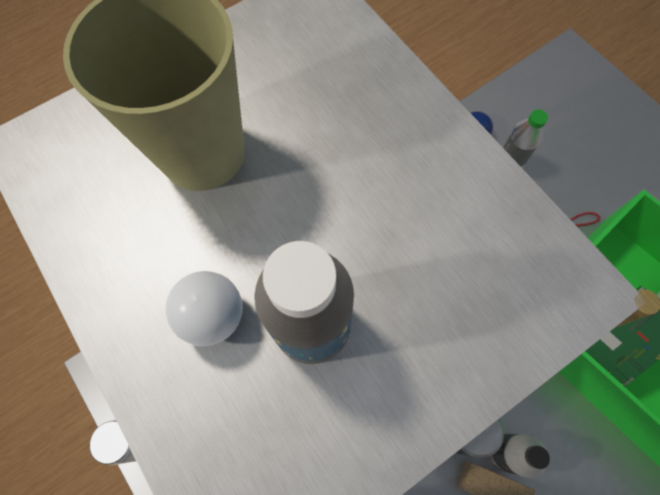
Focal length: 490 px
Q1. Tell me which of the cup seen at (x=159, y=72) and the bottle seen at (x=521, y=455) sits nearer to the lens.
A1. The cup

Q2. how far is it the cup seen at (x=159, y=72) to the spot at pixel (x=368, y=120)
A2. Approximately 0.141 meters

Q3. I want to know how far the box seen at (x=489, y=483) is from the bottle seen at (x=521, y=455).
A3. Approximately 0.093 meters

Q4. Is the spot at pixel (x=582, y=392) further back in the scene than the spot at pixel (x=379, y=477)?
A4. Yep

